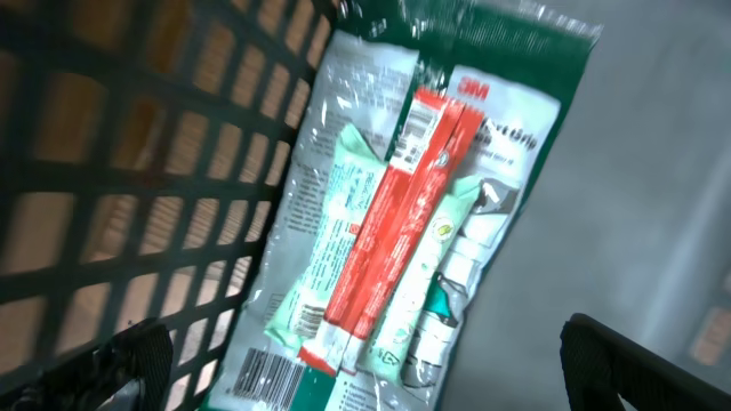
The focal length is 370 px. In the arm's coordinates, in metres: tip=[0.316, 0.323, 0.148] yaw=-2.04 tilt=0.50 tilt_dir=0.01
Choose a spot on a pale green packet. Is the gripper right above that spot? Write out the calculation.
Pale green packet: pixel (382, 359)
Going straight down, the gripper lands at: (411, 267)
Error right in the picture ≈ -0.016 m
Error up in the picture ≈ -0.052 m
Picture right, in the arm's axes = (cos(yaw), sin(yaw)) = (cos(-2.04), sin(-2.04)) = (-0.452, -0.892)
Picture up, in the arm's axes = (-sin(yaw), cos(yaw)) = (0.892, -0.452)
Move = error right × picture right + error up × picture up = -0.016 × (-0.452, -0.892) + (-0.052) × (0.892, -0.452) = (-0.039, 0.038) m
Target = tip + move = (0.316, 0.323) + (-0.039, 0.038) = (0.277, 0.361) m
Length of the move = √((-0.039)² + 0.038²) = 0.054 m
Lined up (within 0.02 m)? 0.054 ≥ 0.02, so no
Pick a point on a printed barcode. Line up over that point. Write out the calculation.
Printed barcode: pixel (270, 376)
Going straight down, the gripper lands at: (411, 267)
Error right in the picture ≈ -0.091 m
Error up in the picture ≈ -0.077 m
Picture right, in the arm's axes = (cos(yaw), sin(yaw)) = (cos(-2.04), sin(-2.04)) = (-0.452, -0.892)
Picture up, in the arm's axes = (-sin(yaw), cos(yaw)) = (0.892, -0.452)
Move = error right × picture right + error up × picture up = -0.091 × (-0.452, -0.892) + (-0.077) × (0.892, -0.452) = (-0.028, 0.116) m
Target = tip + move = (0.316, 0.323) + (-0.028, 0.116) = (0.288, 0.439) m
Length of the move = √((-0.028)² + 0.116²) = 0.119 m
Already lined up (within 0.02 m)? 0.119 ≥ 0.02, so no
